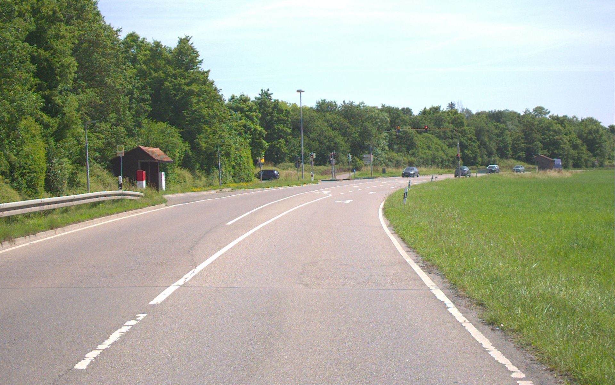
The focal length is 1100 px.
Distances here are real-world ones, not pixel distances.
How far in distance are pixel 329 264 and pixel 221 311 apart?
6.25 meters

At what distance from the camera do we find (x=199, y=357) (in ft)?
29.4

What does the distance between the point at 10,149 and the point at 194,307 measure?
30589 mm

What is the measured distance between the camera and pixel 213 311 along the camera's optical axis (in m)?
11.9

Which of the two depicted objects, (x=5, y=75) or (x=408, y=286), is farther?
(x=5, y=75)

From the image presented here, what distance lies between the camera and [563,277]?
14.2 m

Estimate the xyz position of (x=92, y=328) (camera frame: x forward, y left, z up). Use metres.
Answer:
(10.65, 2.07, -1.35)

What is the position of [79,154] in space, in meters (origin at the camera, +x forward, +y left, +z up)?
(58.44, 12.04, 1.79)

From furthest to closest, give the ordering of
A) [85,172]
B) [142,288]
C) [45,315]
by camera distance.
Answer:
1. [85,172]
2. [142,288]
3. [45,315]

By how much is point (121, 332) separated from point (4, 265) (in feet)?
27.1

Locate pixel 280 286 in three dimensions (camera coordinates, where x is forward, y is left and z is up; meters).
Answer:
(14.43, 0.33, -1.28)

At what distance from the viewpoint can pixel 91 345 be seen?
31.4 ft

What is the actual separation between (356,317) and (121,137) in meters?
58.6

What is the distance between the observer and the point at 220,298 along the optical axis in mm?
12939

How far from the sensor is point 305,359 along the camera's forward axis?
8892 millimetres

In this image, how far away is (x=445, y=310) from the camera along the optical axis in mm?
12257

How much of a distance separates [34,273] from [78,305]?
13.8 ft

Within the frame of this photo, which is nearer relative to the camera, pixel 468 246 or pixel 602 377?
pixel 602 377

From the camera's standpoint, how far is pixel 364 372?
8327 millimetres

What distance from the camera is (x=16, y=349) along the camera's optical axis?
929 cm

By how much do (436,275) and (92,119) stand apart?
43.1 meters

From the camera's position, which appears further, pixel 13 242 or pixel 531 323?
pixel 13 242

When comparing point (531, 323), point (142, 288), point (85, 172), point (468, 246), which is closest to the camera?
point (531, 323)
